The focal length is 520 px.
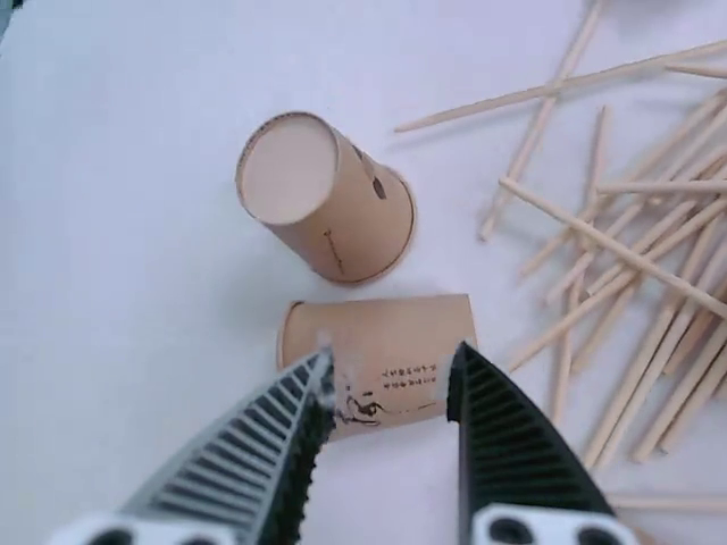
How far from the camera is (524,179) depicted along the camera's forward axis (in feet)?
0.864

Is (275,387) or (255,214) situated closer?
(275,387)

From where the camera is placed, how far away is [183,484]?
8.9 cm

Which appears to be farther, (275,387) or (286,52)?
(286,52)

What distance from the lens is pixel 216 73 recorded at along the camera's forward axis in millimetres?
319

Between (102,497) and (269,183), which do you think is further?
(102,497)

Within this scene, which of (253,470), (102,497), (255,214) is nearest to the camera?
(253,470)

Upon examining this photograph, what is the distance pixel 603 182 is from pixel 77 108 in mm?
325

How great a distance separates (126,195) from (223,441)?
26.6cm

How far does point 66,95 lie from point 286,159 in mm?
226

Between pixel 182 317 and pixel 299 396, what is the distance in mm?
208

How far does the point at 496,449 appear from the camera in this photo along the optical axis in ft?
0.315

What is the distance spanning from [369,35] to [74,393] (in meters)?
0.275

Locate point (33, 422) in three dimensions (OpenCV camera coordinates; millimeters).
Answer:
(-198, 96, 319)

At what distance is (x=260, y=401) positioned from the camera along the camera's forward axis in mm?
111

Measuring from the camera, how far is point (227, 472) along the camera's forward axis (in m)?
0.092

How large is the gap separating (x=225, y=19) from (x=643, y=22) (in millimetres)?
236

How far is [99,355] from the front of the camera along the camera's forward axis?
12.34 inches

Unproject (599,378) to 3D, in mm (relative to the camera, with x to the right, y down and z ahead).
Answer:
(113, 51, 238)

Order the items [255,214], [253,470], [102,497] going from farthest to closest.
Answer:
1. [102,497]
2. [255,214]
3. [253,470]

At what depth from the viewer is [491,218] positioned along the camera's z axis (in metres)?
0.263

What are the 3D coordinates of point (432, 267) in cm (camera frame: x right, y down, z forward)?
(4.1, 0.0, 26.8)

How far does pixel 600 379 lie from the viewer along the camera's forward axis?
238 mm
